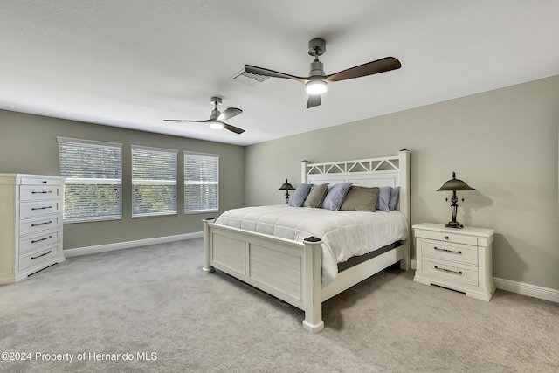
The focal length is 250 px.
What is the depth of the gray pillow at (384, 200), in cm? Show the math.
Edge pixels: (385, 186), (383, 210)
Real span ≈ 35.3 cm
Span in pixels = √((385 − 383)² + (210 − 186)²) = 24 px
Distance = focal length × real span ÷ span in pixels = 250 × 35.3 ÷ 24 = 367.7 cm
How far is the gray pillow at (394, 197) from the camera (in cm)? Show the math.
Edge pixels: (396, 186), (392, 210)
Real span ≈ 35.2 cm
Span in pixels = √((396 − 392)² + (210 − 186)²) = 24 px
Distance = focal length × real span ÷ span in pixels = 250 × 35.2 ÷ 24 = 366.7 cm
